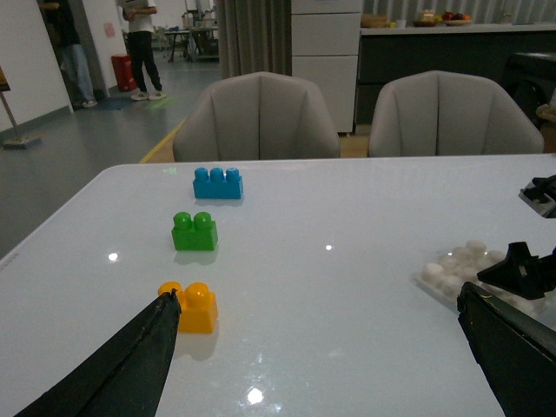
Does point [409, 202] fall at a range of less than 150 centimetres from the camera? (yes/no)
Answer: Yes
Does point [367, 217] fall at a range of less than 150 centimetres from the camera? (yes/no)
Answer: Yes
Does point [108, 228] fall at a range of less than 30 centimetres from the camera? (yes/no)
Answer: No
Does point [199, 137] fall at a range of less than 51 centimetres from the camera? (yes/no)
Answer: No
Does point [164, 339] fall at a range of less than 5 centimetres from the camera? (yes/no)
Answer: No
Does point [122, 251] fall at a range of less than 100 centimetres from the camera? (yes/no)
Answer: Yes
